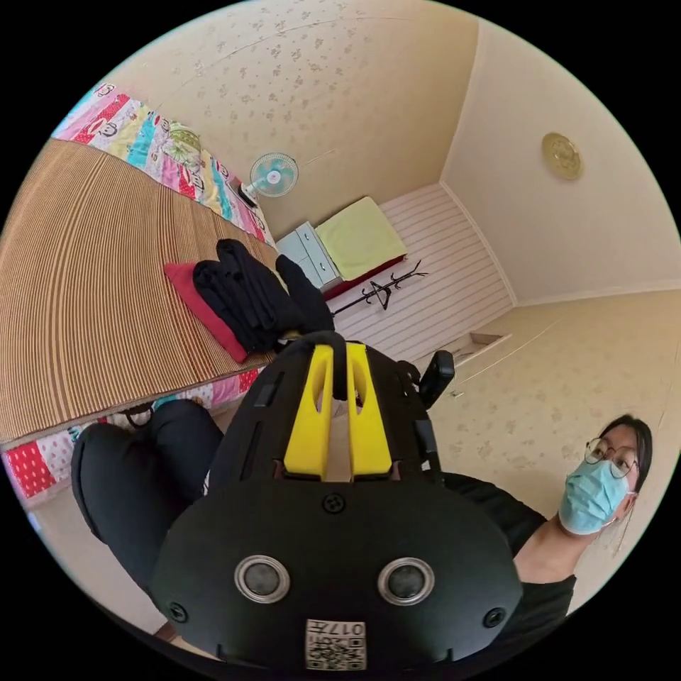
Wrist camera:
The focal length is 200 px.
1. Is there a yellow-green cloth in view? (Y/N)
Y
2. Locate a fan and estimate the distance from the camera (meters).
x=274, y=174, 1.27 metres
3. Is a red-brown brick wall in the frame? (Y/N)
N
